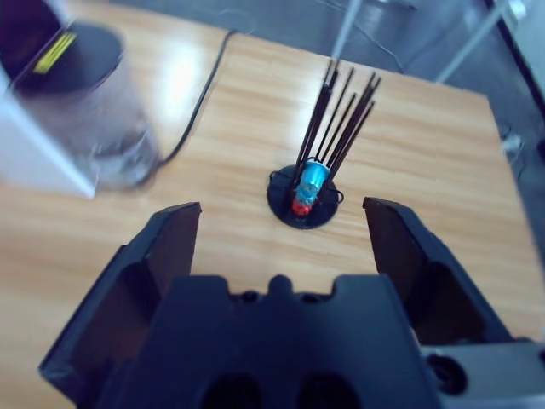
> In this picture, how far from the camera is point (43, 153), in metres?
It's 0.257 m away.
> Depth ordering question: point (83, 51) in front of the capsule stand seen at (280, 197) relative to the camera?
yep
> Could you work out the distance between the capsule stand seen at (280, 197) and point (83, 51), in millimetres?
roughly 263 mm
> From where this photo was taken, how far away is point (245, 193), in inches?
Estimated at 14.8 in.
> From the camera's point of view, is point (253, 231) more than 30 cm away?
yep
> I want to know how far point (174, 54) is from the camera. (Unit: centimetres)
Its depth is about 47.8 cm.
